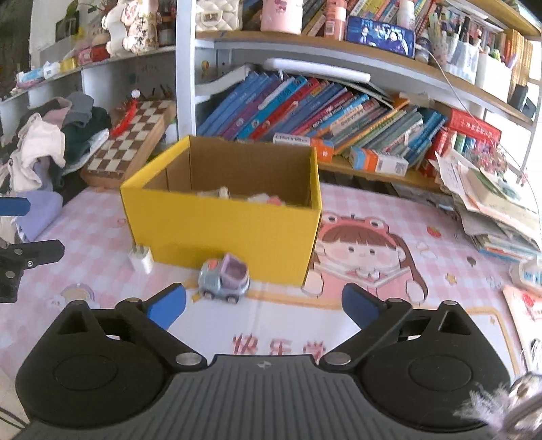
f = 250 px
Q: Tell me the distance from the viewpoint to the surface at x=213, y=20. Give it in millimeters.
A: Around 412 millimeters.
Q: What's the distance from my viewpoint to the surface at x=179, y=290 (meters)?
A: 0.121 meters from the camera.
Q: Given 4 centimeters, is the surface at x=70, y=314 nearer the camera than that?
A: no
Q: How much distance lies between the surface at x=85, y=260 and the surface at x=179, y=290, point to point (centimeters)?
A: About 31.5 centimeters.
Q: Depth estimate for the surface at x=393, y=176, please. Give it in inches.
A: 21.8 inches from the camera.
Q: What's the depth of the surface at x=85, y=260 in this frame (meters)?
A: It's 0.325 meters away.
